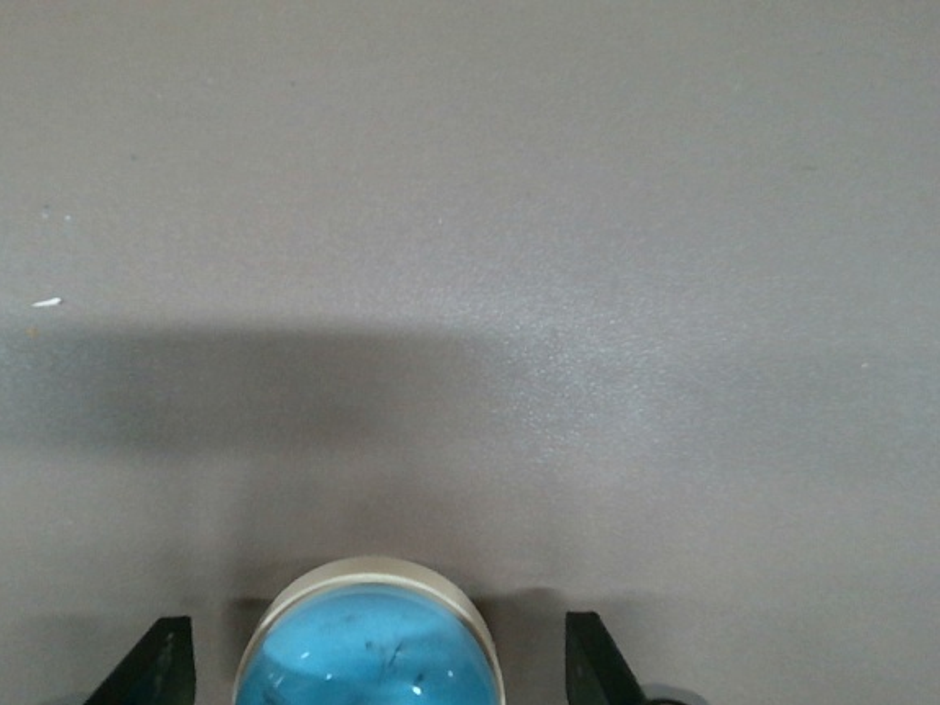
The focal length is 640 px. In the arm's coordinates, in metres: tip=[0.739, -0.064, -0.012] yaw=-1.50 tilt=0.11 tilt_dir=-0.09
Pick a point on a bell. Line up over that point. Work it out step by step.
Bell: at (365, 681)
Spot straight below the gripper: (378, 625)
Offset right in the image ≈ -0.001 m
Offset up in the image ≈ 0.004 m
Image right, in the arm's axes = (cos(yaw), sin(yaw)) = (cos(-1.50), sin(-1.50)) = (0.071, -0.997)
Image up, in the arm's axes = (-sin(yaw), cos(yaw)) = (0.997, 0.071)
Move = offset right × image right + offset up × image up = -0.001 × (0.071, -0.997) + 0.004 × (0.997, 0.071) = (0.004, 0.001) m
Goal = tip + move = (0.739, -0.064) + (0.004, 0.001) = (0.743, -0.063) m
Distance to move = √(0.004² + 0.001²) = 0.004 m
Lined up already (within 0.02 m)? 0.004 < 0.02, so yes
